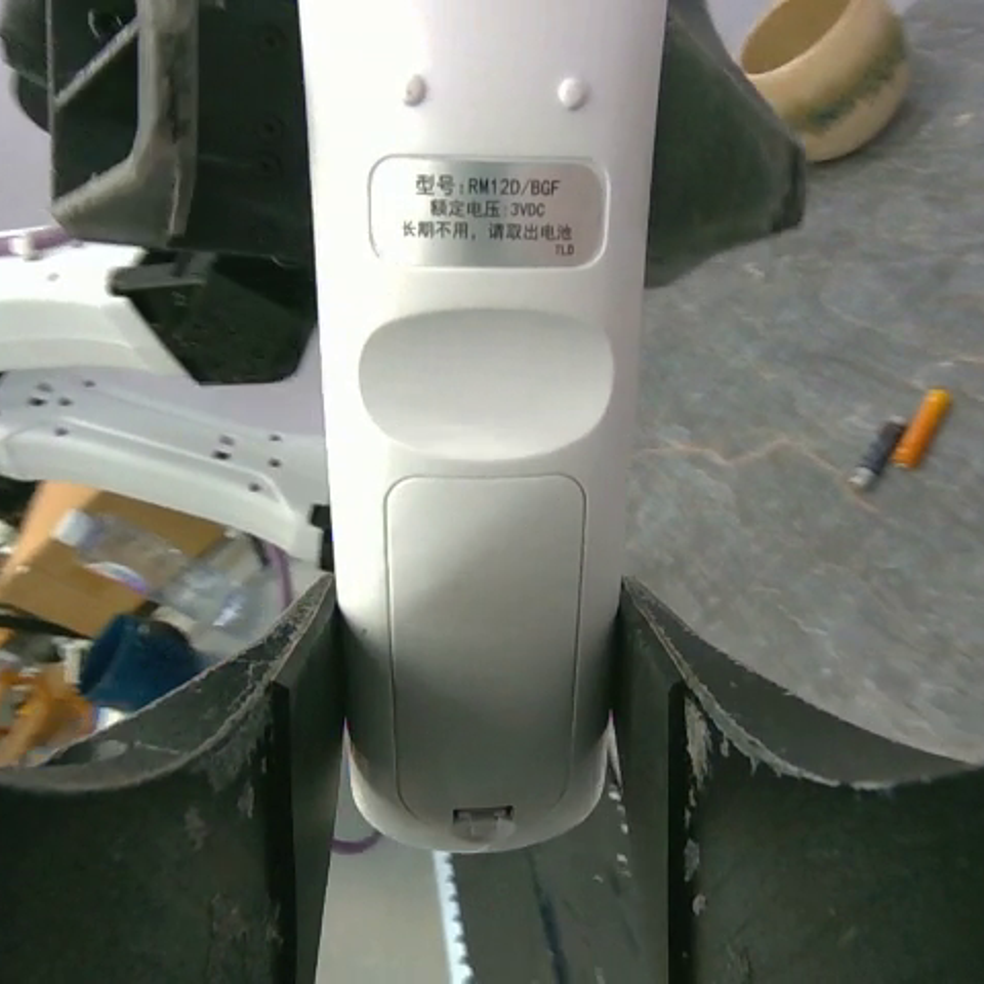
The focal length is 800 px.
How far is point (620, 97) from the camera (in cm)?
9.2
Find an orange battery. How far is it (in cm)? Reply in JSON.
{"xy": [929, 419], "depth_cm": 39.4}
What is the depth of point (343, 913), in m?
0.500
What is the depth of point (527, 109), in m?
0.090
